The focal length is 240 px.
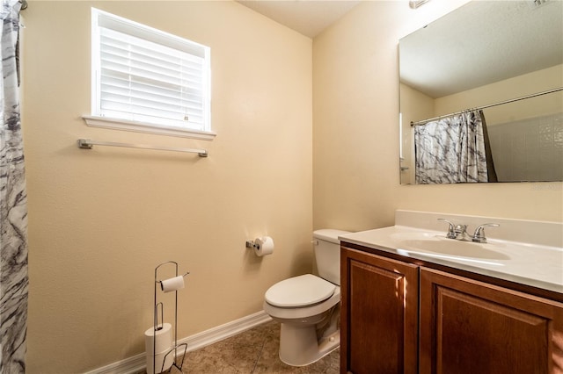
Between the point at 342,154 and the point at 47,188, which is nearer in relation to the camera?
the point at 47,188

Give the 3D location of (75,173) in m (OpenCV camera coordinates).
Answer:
(-1.10, -0.07, 1.27)

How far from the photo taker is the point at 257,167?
190cm

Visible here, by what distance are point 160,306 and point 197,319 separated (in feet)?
0.89

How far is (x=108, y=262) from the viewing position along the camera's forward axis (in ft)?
4.44

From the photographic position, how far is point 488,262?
2.66 feet

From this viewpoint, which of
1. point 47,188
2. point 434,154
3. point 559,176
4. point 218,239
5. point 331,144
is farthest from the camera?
point 331,144

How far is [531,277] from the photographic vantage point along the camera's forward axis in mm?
693

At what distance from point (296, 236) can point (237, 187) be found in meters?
0.72

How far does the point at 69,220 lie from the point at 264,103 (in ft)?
4.84

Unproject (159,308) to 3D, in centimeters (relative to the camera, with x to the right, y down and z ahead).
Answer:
(-77, 77, 150)

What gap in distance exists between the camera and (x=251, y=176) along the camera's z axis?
1.87m

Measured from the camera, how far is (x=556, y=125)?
40.6 inches

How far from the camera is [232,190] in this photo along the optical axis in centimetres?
178

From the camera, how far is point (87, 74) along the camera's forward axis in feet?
4.24

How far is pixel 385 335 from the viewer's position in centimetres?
105

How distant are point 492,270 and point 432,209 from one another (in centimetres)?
70

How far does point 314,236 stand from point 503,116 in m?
1.31

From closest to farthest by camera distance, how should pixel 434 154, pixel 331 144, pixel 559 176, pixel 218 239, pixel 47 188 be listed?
pixel 559 176, pixel 47 188, pixel 434 154, pixel 218 239, pixel 331 144

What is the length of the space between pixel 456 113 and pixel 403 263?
3.07 ft

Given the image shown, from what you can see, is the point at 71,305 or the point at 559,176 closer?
the point at 559,176

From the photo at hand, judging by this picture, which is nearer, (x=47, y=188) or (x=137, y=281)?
(x=47, y=188)

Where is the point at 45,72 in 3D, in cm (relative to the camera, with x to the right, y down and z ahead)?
(-119, -58, 120)
